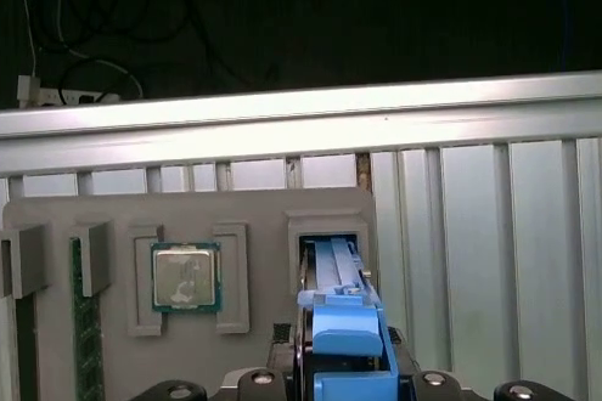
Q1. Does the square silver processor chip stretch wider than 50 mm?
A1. no

